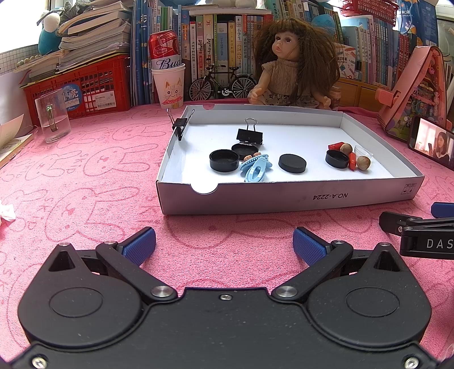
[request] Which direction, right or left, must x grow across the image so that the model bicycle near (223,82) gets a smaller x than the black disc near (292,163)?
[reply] right
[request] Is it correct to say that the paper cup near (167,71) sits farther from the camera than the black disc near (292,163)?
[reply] yes
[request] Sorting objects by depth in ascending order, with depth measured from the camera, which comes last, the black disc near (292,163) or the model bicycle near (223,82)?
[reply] the model bicycle
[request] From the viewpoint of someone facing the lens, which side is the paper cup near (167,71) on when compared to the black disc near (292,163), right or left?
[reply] right
